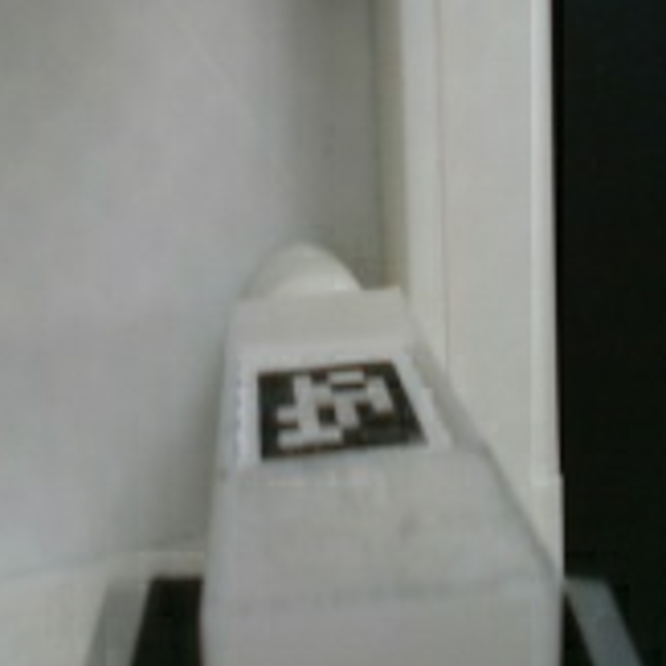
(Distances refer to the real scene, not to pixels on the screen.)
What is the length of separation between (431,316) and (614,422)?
0.063 m

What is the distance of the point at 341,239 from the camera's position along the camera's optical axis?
147 millimetres

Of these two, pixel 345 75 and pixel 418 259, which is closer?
pixel 418 259

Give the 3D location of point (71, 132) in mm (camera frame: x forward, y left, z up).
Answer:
(137, 57, 24)

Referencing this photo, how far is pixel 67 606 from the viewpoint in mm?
137

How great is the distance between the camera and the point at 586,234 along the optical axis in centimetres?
15.4

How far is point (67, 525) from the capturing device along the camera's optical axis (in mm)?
147

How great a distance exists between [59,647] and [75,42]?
2.76 inches

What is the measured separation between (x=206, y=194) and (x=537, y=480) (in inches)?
3.03

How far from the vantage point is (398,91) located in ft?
0.398

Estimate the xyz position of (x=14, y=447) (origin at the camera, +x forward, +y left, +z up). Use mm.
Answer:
(144, 72, -14)

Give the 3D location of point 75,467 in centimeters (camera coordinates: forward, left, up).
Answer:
(14.6, 5.9, -1.7)

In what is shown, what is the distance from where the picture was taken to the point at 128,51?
137mm

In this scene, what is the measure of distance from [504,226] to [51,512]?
0.345 ft

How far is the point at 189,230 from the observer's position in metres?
0.143

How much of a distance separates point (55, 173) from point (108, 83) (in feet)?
0.053

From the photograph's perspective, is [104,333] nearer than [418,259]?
No

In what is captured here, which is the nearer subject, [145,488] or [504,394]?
[504,394]

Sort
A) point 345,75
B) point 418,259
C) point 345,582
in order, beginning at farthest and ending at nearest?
point 345,75 → point 418,259 → point 345,582

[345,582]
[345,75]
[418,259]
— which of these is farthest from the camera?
[345,75]

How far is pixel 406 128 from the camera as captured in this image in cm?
12.0

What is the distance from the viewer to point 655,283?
15.8 centimetres
